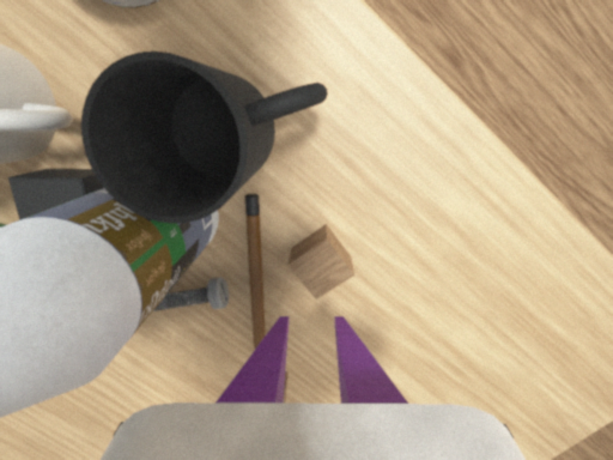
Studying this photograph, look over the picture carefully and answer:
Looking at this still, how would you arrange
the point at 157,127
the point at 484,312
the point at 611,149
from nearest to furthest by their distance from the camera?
the point at 157,127, the point at 484,312, the point at 611,149

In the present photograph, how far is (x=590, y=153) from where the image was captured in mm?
810

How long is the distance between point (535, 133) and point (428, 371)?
2.416ft

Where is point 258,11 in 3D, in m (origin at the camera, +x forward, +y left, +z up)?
(0.212, 0.029, 0.130)

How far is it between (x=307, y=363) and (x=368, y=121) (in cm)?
19.5

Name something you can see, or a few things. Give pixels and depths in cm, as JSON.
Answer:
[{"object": "bolt", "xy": [198, 296], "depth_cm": 25.9}, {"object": "cube", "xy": [321, 262], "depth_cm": 23.0}, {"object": "mug", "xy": [180, 133], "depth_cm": 23.3}, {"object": "bottle", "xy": [82, 290], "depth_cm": 11.9}, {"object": "pen", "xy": [255, 266], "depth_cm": 25.6}]

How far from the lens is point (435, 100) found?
22.4 cm

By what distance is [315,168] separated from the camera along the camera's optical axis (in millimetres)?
241

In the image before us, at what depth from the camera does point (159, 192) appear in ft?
0.60

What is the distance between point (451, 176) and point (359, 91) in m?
0.08

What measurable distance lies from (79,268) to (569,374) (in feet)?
1.14

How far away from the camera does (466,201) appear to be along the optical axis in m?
0.24

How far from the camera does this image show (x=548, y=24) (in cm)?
73.1

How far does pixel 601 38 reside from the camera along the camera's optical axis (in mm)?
735

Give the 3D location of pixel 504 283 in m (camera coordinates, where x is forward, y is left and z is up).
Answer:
(0.263, -0.146, -0.039)

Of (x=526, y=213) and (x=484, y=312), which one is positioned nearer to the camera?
(x=526, y=213)

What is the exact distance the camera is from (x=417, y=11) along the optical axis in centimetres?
73.3

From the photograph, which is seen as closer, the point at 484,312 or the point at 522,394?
the point at 484,312
